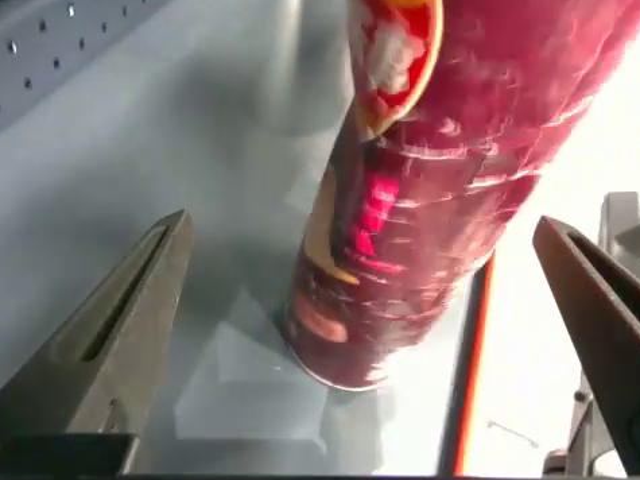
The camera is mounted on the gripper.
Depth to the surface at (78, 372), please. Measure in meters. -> 0.075
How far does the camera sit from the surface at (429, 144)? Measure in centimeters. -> 9.1
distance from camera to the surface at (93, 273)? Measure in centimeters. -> 22.6
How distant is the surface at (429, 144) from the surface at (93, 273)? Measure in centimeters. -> 19.5
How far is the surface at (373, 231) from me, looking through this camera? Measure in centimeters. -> 11.5
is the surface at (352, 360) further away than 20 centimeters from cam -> No.
